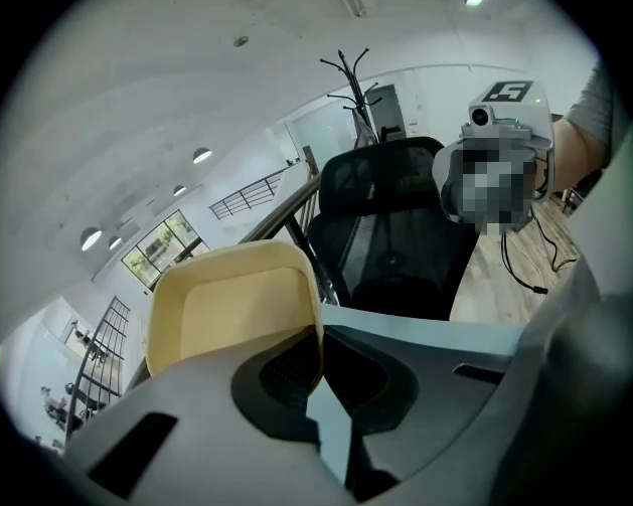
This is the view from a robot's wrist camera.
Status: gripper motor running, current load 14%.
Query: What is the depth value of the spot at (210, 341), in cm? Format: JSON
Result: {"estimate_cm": 12.8}
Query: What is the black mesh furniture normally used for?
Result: Sitting on.
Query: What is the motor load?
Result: 14%
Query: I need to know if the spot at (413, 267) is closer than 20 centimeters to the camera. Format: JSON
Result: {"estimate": false}
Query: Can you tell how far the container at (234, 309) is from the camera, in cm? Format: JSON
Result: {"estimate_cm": 13.7}
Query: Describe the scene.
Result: A gripper with dark finger pads holds a pale yellow tray in a bright, white-walled indoor space. Behind it are a black mesh chair, a coat rack and dark railings. On the right, a person's arm is next to a white device with a partly pixelated area.
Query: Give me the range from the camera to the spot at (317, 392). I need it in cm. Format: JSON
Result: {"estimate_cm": 31.0}
